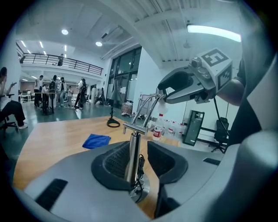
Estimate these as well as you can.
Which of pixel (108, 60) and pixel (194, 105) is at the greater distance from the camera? pixel (108, 60)
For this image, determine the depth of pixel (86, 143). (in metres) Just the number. 0.30
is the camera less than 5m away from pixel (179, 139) yes
